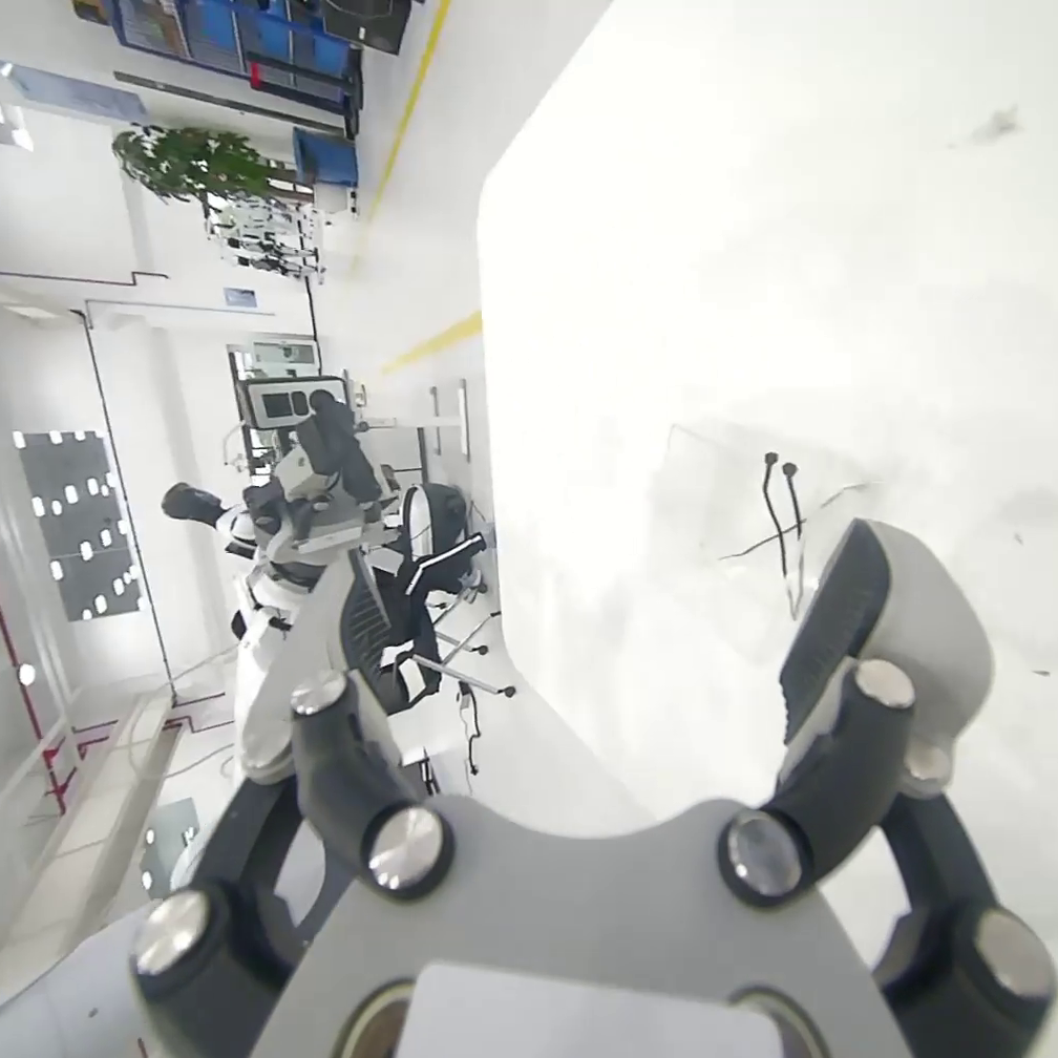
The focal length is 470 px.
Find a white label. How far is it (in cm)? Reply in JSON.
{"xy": [486, 1037], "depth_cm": 4.4}
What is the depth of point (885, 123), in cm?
18.2
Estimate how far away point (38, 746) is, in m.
4.94
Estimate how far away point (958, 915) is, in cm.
6.2
